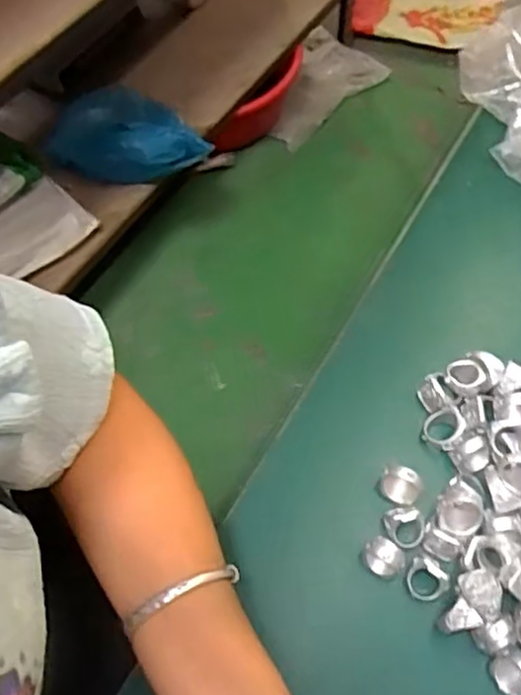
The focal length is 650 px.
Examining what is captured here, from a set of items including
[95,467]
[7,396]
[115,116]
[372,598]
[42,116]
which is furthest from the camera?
[42,116]

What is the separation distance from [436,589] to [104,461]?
21.1cm

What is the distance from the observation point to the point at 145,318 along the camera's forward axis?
1323mm

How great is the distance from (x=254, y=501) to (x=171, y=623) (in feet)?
0.410

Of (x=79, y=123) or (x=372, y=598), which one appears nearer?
(x=372, y=598)

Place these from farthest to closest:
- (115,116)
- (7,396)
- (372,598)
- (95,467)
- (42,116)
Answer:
(42,116) → (115,116) → (372,598) → (95,467) → (7,396)

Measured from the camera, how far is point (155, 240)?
1385 millimetres

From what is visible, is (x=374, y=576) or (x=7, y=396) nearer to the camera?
(x=7, y=396)

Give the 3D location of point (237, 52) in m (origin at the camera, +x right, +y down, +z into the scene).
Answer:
(-0.050, -0.657, 1.435)

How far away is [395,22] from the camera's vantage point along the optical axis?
1618 millimetres

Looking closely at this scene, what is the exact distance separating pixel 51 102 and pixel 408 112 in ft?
2.617

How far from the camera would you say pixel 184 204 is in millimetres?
1422

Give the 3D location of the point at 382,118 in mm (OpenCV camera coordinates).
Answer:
(289, -540, 1513)

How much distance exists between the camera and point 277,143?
4.890ft

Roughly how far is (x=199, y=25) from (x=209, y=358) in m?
0.743

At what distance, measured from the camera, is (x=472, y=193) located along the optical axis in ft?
1.760

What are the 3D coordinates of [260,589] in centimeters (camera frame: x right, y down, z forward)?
(0.1, 15.4, 41.5)

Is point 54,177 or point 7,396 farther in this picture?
point 54,177

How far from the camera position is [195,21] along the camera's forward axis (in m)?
1.405

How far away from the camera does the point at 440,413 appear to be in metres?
0.437

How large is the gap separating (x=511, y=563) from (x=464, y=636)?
0.053 m

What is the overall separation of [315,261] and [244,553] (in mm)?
1016

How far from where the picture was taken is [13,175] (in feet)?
3.704
